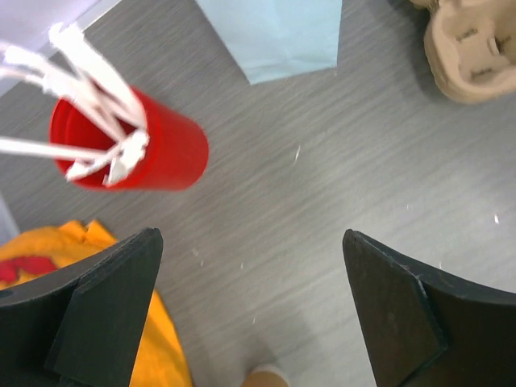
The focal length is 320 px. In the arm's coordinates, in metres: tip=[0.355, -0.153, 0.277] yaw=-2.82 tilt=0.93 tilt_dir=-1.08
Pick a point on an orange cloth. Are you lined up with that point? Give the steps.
Orange cloth: at (36, 253)
Going straight down, the gripper lands at: (298, 215)
Gap right in the picture ≈ -0.310 m
Gap up in the picture ≈ -0.045 m
Picture right, in the arm's axes = (cos(yaw), sin(yaw)) = (cos(-2.82), sin(-2.82)) = (-0.949, -0.316)
Picture up, in the arm's axes = (-sin(yaw), cos(yaw)) = (0.316, -0.949)
Move = gap right × picture right + gap up × picture up = -0.310 × (-0.949, -0.316) + (-0.045) × (0.316, -0.949) = (0.280, 0.141) m
Target = tip + move = (0.355, -0.153) + (0.280, 0.141) = (0.635, -0.012) m
Length of the move = √(0.280² + 0.141²) = 0.313 m
Lined up (within 0.02 m)? 0.313 ≥ 0.02, so no
